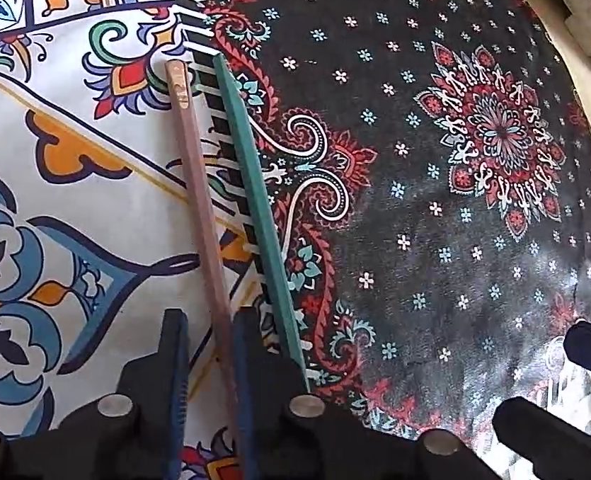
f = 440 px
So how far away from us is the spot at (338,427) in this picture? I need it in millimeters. 80 millimetres.
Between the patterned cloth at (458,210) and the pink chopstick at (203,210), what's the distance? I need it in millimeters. 106 millimetres.
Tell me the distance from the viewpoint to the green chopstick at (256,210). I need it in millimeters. 140 millimetres.
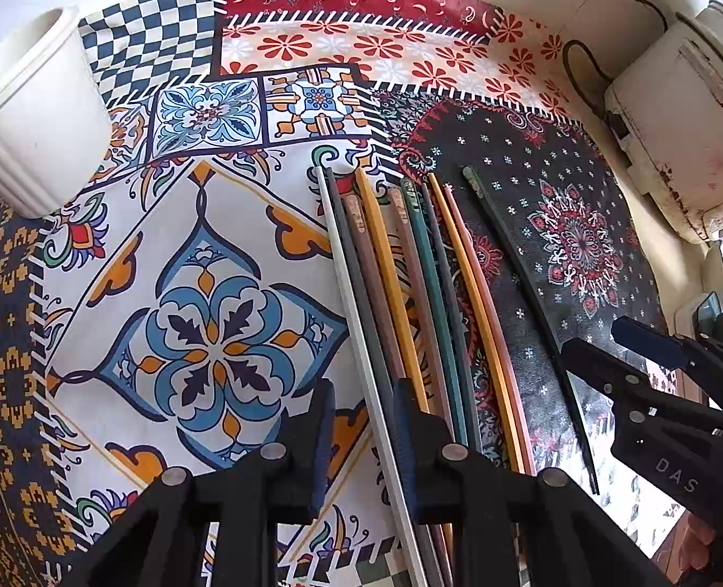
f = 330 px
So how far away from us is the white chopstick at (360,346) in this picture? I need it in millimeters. 141 millimetres.
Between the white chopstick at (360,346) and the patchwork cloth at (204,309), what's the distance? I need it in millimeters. 70 millimetres.
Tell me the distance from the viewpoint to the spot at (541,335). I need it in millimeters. 169 millimetres.
